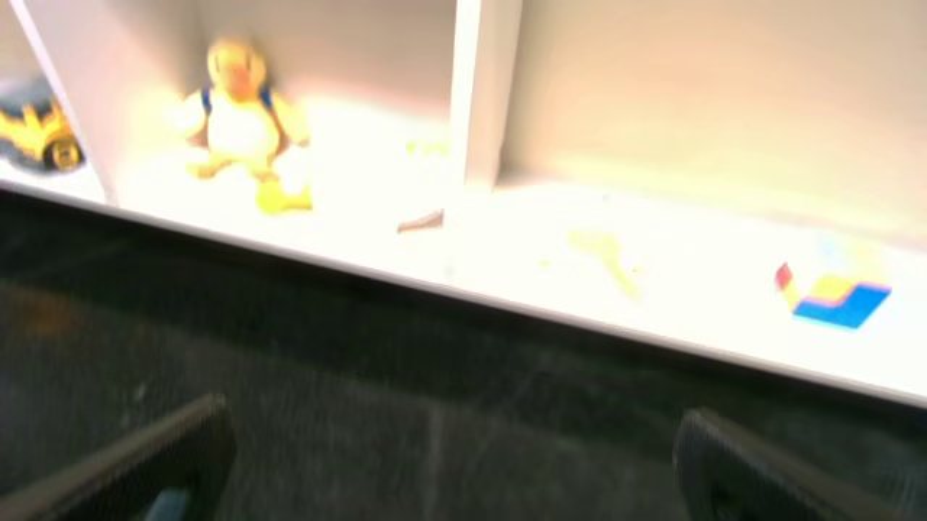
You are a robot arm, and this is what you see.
How far do I need to slide sideways to line up with the puzzle cube seen at (832, 282)?
[A] right 10.3 inches
[B] left 10.3 inches
[A] right 10.3 inches
How far in front of the end effector tip, along its axis, is the puzzle cube seen at (832, 282)?
[A] 8.7 inches
[B] 4.4 inches
[C] 34.7 inches
[D] 17.4 inches
[A] 8.7 inches
